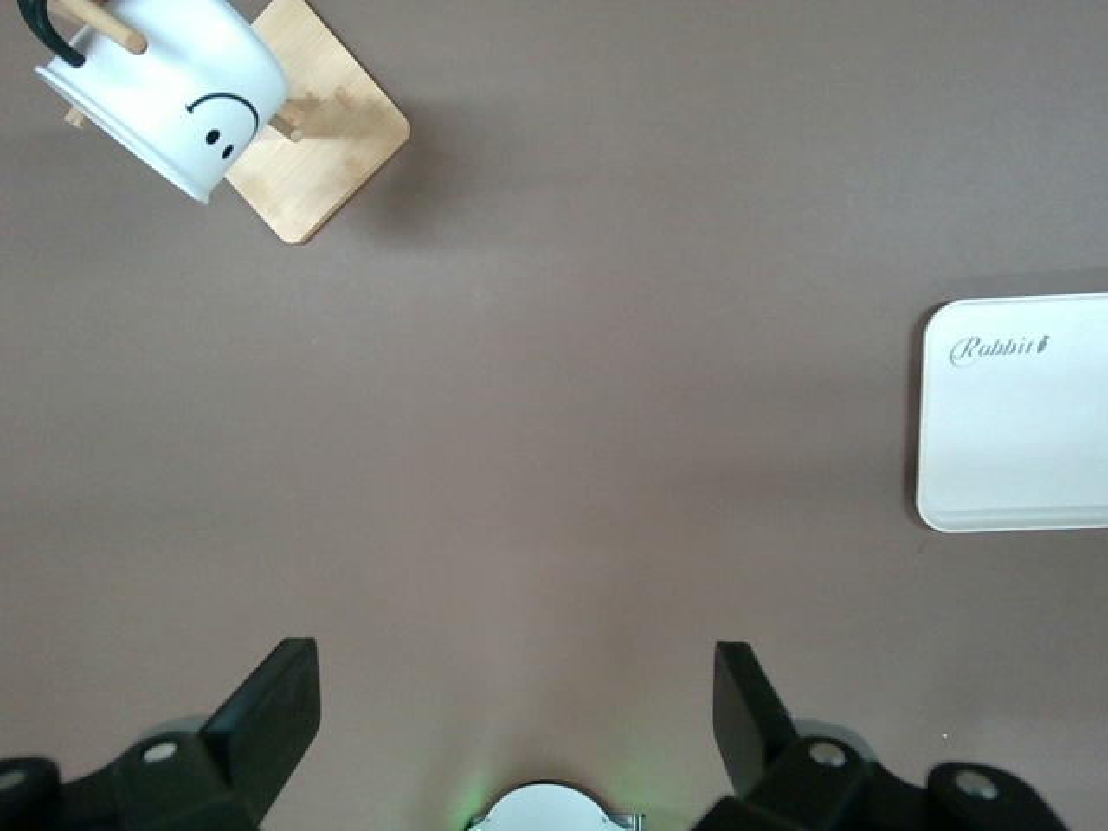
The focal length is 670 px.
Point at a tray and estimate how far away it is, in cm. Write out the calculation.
Position in the image: (1013, 399)
Endpoints: (1011, 298), (1011, 528)
Apparent span = 528 - 298 = 230 px
True span ≈ 21.8 cm
Depth = focal length × true span / apparent span = 670 × 21.8 / 230 = 63.5 cm
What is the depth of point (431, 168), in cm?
61.3
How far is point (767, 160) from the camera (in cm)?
59.7
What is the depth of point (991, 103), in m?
0.58
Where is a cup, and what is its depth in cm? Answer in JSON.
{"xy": [186, 103], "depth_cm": 34.0}
